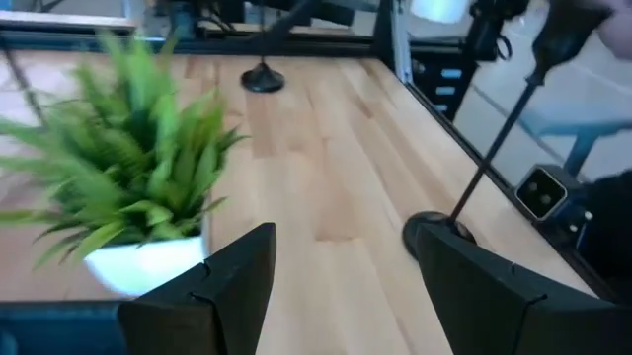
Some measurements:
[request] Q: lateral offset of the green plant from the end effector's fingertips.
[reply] Left 4.1 in.
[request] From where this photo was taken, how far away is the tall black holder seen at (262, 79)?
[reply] Around 19.5 in.
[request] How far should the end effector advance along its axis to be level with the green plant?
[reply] Around 2.0 in.
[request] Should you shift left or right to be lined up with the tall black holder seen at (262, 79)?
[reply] Left.
